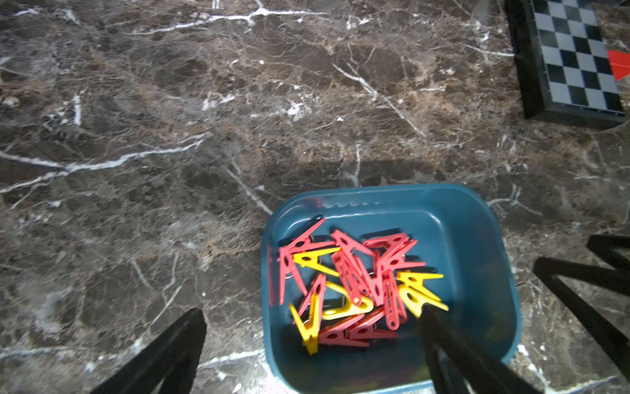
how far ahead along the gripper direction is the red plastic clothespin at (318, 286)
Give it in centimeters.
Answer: Looks like 11 cm.
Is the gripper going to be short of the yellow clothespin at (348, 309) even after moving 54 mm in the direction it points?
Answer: yes
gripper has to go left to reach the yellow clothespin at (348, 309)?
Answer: no
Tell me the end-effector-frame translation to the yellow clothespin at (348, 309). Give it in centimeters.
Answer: The hand-frame displacement from the fingertips to the yellow clothespin at (348, 309) is 4 cm to the right, 13 cm down and 10 cm forward.
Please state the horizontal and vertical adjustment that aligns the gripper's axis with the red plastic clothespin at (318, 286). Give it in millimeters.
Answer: Shift 10 mm to the right and 114 mm down.
